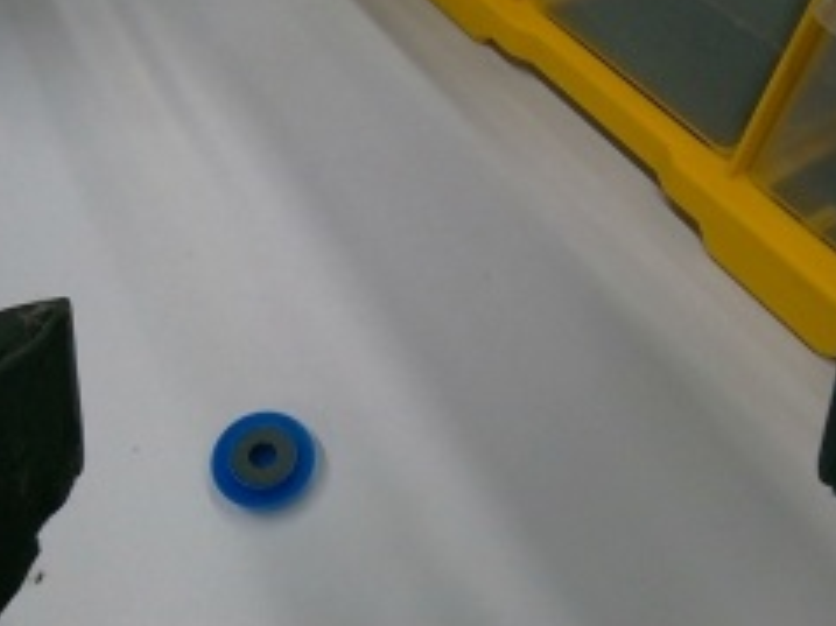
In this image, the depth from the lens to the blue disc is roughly 21.8 centimetres.
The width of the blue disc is 2.8 centimetres.
